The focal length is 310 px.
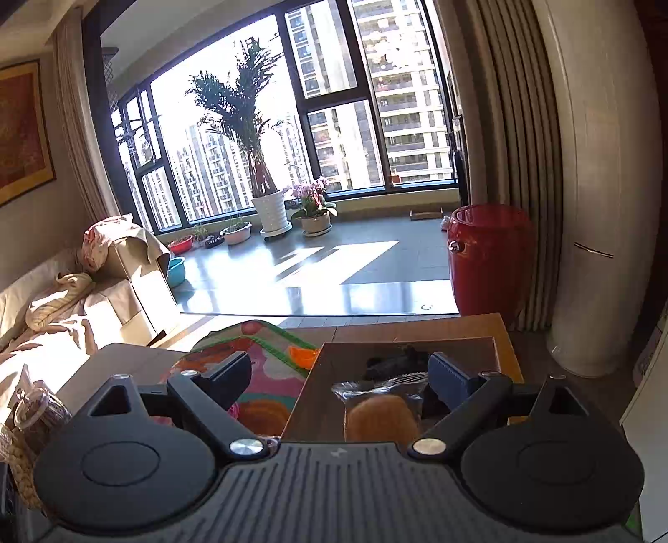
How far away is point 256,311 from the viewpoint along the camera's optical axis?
5.987 feet

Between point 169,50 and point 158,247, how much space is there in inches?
109.47

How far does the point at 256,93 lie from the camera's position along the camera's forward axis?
256.3cm

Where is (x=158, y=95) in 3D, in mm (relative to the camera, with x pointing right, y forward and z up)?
(-2191, 2823, 2288)

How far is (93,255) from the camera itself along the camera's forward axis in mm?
1354

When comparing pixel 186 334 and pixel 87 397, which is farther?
pixel 186 334

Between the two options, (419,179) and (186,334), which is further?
(419,179)

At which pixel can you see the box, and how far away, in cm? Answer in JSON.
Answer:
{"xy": [317, 401], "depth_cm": 31.9}

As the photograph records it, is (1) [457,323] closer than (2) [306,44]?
Yes

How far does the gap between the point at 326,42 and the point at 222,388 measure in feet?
10.321

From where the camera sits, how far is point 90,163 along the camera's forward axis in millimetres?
1456

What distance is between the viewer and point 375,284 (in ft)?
5.901

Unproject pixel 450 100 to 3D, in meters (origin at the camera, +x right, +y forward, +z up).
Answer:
(0.932, 2.148, 1.511)

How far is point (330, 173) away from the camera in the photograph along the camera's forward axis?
9.831 ft

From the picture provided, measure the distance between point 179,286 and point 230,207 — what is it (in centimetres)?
133.2

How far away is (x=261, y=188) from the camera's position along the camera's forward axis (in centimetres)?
277.4

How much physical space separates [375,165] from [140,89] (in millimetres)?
3194

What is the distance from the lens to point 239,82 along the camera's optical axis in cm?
247.6
